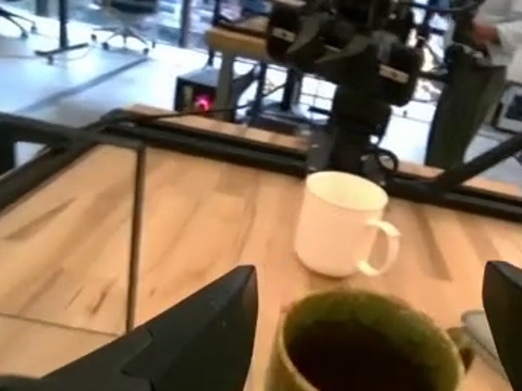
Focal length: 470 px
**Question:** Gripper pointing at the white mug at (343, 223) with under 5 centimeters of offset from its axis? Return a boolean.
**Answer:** False

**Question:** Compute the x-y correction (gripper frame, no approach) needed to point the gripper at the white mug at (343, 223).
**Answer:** Right 0.6 centimeters, down 12.2 centimeters

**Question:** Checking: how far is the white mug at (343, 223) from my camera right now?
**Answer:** 46.2 centimeters

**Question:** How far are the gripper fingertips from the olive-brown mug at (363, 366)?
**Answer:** 21.1 centimeters

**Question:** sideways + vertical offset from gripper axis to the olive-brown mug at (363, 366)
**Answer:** Right 1.4 centimeters, down 14.6 centimeters

